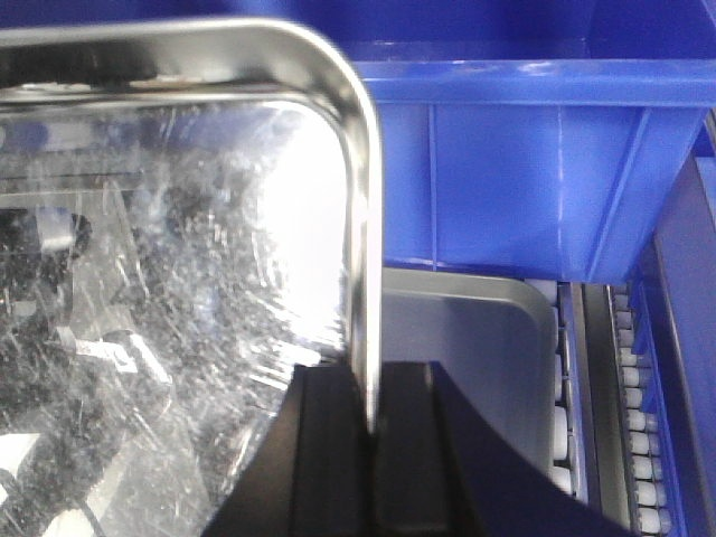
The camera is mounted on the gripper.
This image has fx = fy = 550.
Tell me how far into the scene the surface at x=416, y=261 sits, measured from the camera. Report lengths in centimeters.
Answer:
37.7
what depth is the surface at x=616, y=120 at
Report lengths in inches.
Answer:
10.5
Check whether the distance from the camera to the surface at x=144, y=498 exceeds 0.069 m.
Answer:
Yep
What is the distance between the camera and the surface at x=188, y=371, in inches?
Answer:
5.7
